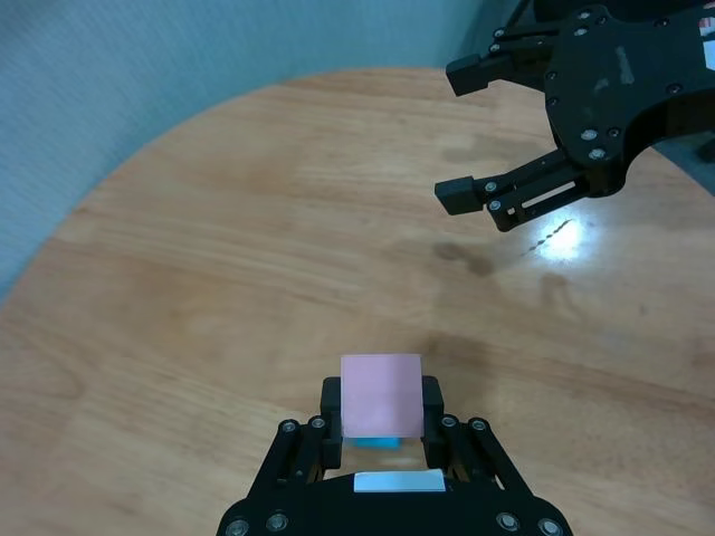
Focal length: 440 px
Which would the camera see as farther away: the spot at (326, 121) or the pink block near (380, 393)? I'd go with the spot at (326, 121).
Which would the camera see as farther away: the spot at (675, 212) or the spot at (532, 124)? I'd go with the spot at (532, 124).
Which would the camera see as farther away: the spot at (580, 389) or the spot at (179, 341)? I'd go with the spot at (179, 341).
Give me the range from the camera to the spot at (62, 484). 29.7cm, roughly.
